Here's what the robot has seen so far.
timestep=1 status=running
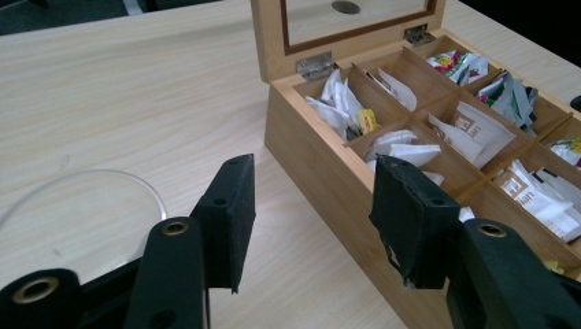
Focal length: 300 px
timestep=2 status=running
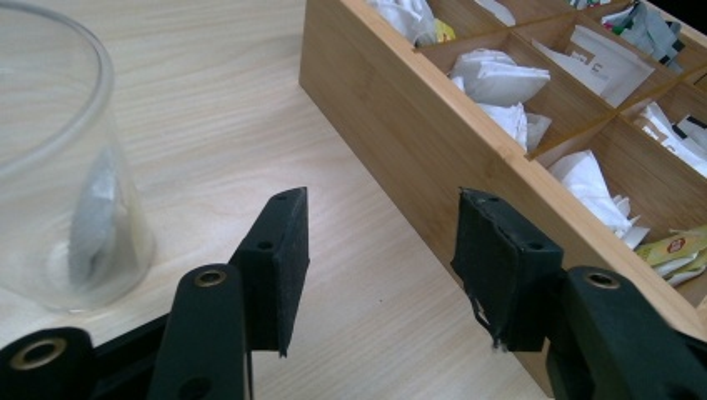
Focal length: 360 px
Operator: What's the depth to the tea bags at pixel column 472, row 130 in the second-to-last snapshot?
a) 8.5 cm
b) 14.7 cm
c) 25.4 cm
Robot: c) 25.4 cm
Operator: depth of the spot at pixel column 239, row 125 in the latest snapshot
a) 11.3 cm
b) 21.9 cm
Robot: b) 21.9 cm
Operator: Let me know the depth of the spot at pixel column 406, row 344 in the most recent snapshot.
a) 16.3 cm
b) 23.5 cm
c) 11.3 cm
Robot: a) 16.3 cm
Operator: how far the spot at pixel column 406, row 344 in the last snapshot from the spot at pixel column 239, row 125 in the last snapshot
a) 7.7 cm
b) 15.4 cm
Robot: b) 15.4 cm
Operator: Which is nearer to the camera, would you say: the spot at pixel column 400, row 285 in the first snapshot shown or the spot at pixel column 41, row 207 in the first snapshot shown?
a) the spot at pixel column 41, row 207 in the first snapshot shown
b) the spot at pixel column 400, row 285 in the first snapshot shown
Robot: b) the spot at pixel column 400, row 285 in the first snapshot shown
